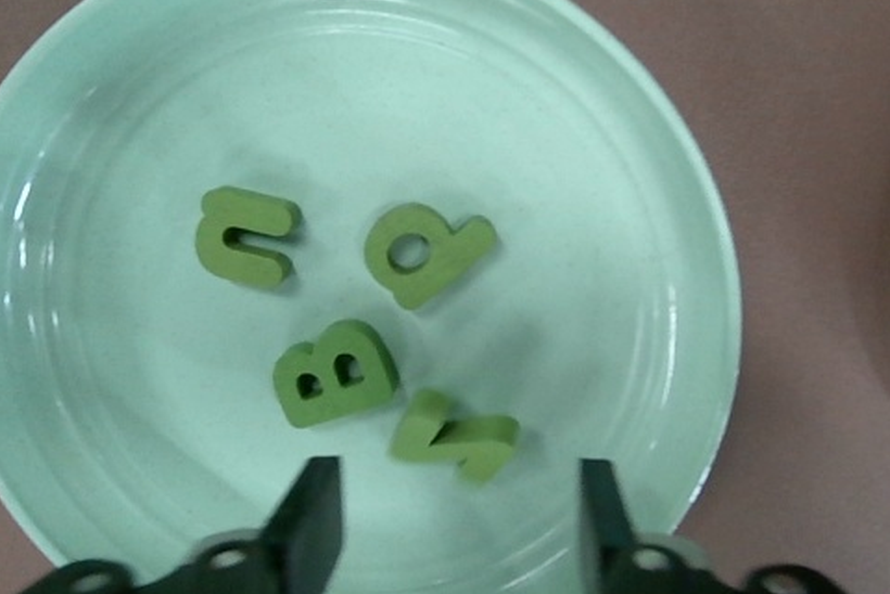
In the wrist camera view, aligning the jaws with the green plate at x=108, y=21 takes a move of 0.079 meters to the left and 0.114 meters up.
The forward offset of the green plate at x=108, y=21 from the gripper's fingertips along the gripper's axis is 0.008 meters.
